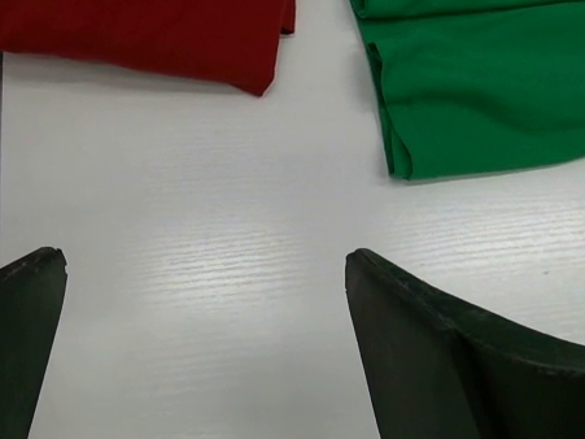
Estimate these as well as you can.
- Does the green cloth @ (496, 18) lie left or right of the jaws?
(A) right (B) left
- (A)
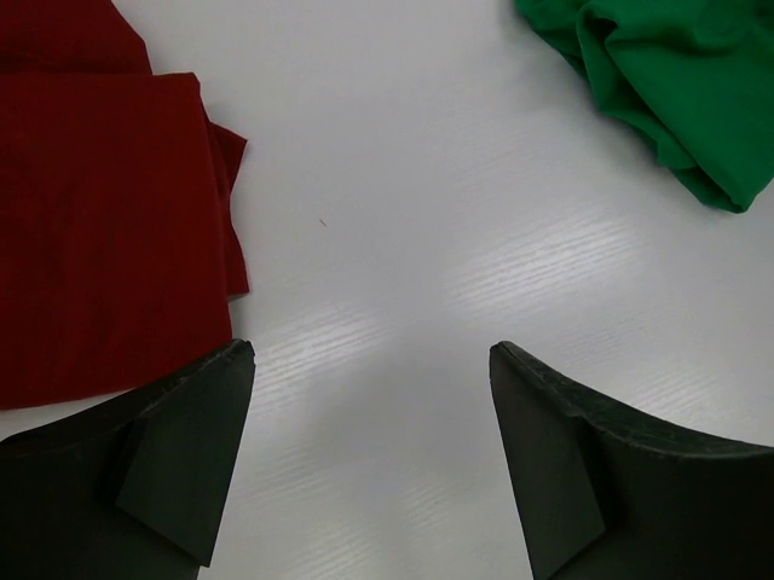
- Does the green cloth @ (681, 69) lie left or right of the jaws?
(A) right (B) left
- (A)
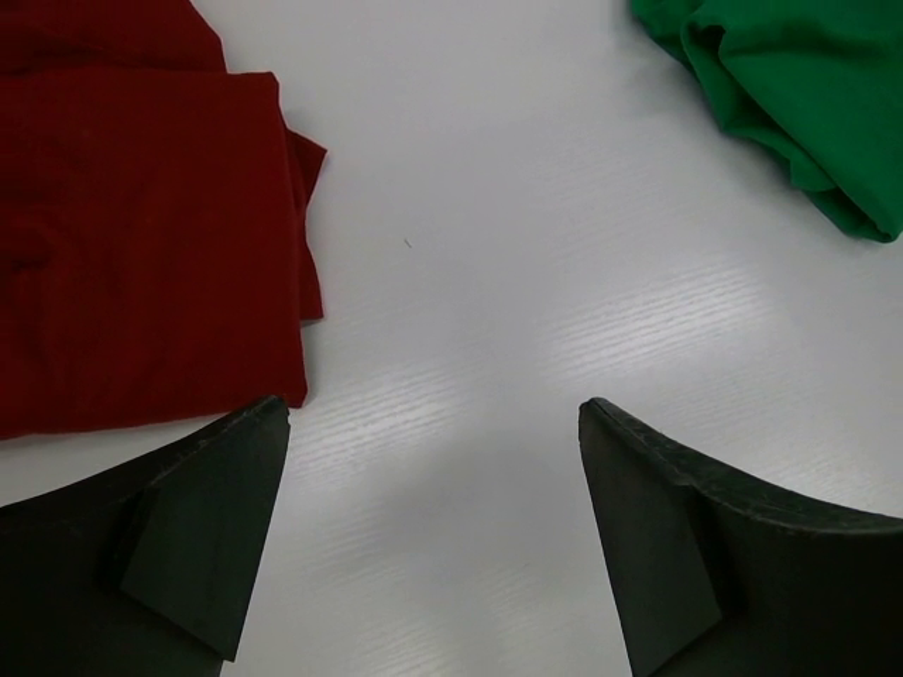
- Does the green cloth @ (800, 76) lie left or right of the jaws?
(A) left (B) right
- (B)
